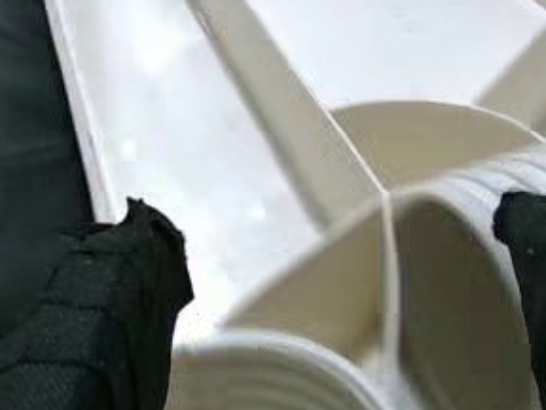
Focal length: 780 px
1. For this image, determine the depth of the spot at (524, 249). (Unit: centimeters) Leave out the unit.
9.6
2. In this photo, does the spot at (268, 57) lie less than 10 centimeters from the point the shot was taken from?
no
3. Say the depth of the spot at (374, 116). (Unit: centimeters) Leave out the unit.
18.8
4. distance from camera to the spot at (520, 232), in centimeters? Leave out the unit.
9.8
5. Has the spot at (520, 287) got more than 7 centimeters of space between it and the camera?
yes
